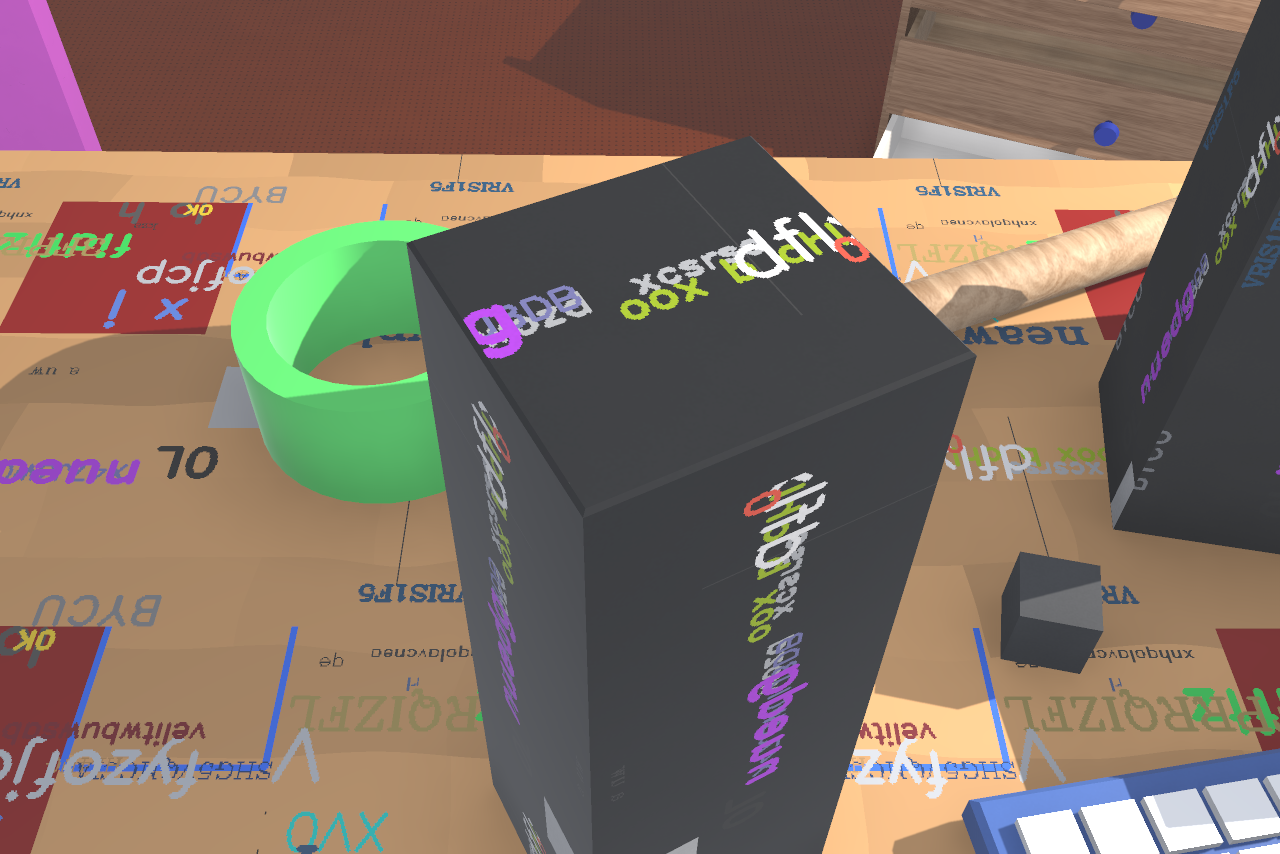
The depth of the block located at [1051, 612] is 37.5 centimeters.
Pixel [853, 767] has a depth from the camera of 36.7 centimeters.
Out of pixel [784, 719] and the box located at [680, 497], the one further from the camera is pixel [784, 719].
Along the camera's viewing axis, pixel [989, 845] is 33.8 centimeters out.
The distance separating pixel [911, 680] and the block located at [1051, 612] is roughly 4.8 centimeters.
The range from the camera to pixel [181, 542] is 41.9 centimeters.
The real-world distance between pixel [181, 542] and the box located at [680, 497] is approximately 29.3 centimeters.
